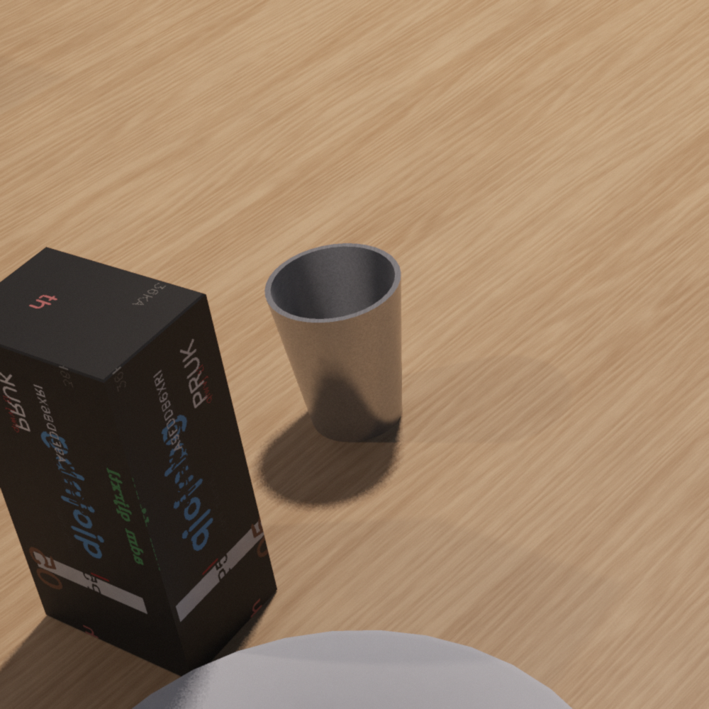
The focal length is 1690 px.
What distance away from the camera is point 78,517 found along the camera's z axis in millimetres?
728

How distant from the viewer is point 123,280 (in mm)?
708

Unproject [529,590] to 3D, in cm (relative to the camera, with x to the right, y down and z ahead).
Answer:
(8.0, 10.8, 77.0)

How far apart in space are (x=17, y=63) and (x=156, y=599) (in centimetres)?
67.9

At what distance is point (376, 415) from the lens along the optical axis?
864 mm

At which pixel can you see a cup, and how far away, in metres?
(343, 349), 0.827 metres

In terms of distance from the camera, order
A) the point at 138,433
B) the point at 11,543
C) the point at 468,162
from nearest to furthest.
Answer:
the point at 138,433
the point at 11,543
the point at 468,162

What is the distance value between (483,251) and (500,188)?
0.07 m

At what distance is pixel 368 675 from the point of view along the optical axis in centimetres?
72.4

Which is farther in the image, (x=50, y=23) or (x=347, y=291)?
(x=50, y=23)

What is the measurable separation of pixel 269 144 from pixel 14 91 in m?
0.24

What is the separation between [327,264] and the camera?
87.2 cm

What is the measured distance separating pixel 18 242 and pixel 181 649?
1.375 feet

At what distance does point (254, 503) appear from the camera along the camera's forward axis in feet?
2.49

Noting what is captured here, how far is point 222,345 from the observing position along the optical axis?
0.96 meters

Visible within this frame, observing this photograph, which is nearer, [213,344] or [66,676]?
[213,344]

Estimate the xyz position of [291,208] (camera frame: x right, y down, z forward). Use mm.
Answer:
(-40, -92, 1067)

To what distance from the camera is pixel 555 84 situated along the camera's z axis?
45.13 inches
